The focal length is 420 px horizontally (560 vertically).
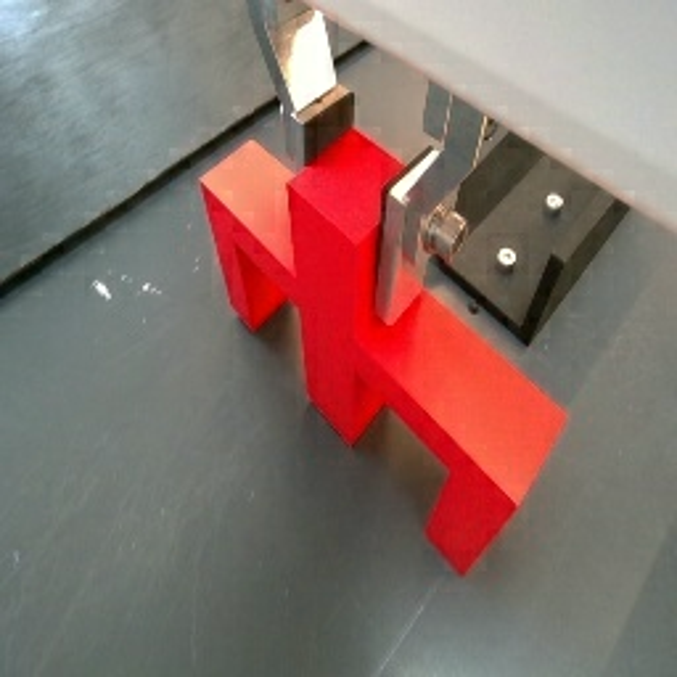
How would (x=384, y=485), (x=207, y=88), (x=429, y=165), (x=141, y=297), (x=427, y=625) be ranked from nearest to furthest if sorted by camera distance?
(x=429, y=165)
(x=427, y=625)
(x=384, y=485)
(x=141, y=297)
(x=207, y=88)

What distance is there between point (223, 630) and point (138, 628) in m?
0.035

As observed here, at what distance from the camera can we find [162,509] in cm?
18.9

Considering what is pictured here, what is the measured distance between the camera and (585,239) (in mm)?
189

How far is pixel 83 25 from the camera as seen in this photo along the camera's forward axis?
0.870ft

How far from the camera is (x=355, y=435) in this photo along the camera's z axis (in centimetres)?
19.6

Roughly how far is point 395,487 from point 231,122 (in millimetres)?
236

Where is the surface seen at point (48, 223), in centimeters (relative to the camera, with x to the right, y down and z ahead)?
(-17.8, -5.6, 26.0)

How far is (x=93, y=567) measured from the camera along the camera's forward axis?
0.587 feet

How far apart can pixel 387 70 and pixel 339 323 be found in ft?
0.855

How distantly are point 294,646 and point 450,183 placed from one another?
140 mm

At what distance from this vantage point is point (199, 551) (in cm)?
18.0

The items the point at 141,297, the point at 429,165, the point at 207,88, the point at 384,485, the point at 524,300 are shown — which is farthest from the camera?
the point at 207,88

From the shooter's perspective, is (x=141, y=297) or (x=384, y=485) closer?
(x=384, y=485)

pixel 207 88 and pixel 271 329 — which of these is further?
pixel 207 88

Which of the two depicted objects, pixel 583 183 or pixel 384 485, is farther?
pixel 583 183

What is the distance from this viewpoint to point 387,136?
0.309 meters

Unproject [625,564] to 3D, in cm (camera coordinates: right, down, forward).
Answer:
(12.2, 6.9, 17.0)

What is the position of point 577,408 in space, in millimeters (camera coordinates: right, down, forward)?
(122, 25, 202)

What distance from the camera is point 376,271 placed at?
140 millimetres

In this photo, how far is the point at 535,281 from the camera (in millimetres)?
232

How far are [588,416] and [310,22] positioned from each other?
18.2cm

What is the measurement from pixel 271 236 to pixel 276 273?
1.2 centimetres
